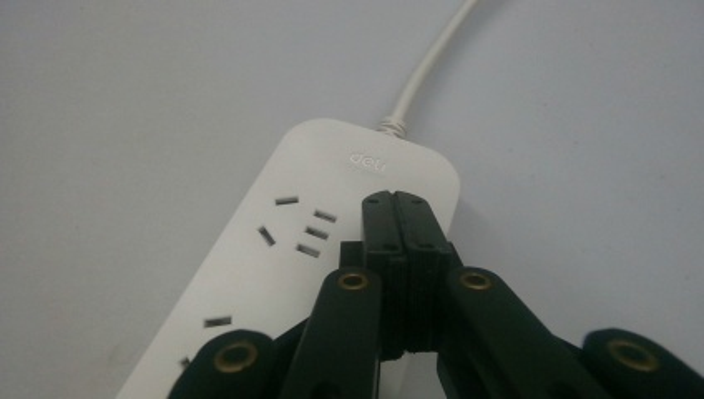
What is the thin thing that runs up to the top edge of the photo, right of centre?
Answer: It is a white cable.
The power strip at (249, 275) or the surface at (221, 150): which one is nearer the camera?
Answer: The power strip at (249, 275).
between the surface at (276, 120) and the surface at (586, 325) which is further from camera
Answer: The surface at (276, 120).
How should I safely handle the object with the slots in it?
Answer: Keep it dry, and don't poke anything metal such as the gripper tips into its slots.
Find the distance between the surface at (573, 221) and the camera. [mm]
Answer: Around 156 mm.
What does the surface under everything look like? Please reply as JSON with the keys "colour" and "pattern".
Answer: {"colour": "light grey", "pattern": "plain"}
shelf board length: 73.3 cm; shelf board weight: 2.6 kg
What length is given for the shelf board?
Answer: The shelf board's length is given as 73.3 cm.
